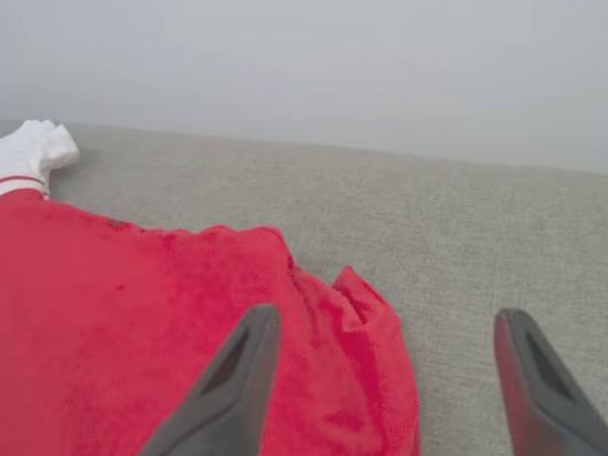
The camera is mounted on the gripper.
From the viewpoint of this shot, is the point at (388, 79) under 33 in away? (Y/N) Y
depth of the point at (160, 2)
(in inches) About 20.9 in.
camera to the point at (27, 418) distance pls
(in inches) Close to 10.0 in.
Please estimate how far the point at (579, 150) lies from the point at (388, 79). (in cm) Roughly 19.0 cm.
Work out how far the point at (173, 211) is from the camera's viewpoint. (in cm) It's roughly 35.3 cm from the lens.
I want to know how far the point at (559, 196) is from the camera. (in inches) About 12.6 in.
